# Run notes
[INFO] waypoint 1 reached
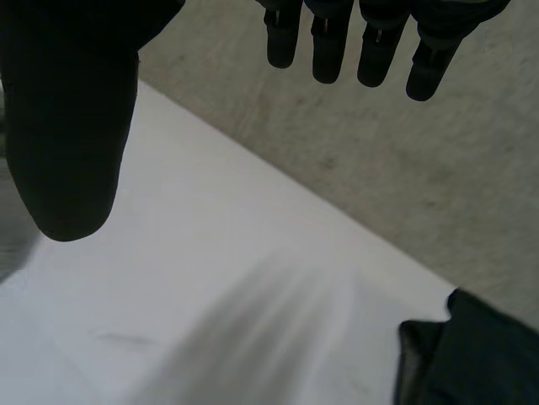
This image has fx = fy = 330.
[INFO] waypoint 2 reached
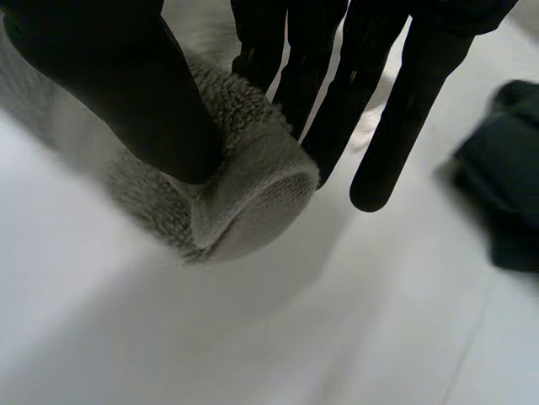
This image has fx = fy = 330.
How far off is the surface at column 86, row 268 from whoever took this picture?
0.160 metres
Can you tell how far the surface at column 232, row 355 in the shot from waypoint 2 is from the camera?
0.166 metres
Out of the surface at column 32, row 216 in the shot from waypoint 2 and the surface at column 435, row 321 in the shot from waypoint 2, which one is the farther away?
the surface at column 435, row 321 in the shot from waypoint 2
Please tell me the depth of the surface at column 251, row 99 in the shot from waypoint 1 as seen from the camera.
0.720 metres
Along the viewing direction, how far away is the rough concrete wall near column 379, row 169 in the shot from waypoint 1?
0.644 metres
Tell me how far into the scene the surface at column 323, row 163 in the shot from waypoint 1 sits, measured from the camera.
0.689 metres
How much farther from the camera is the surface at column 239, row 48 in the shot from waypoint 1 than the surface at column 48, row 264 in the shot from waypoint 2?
0.547 metres
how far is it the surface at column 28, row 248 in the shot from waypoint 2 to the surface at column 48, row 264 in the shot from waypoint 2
0.012 metres
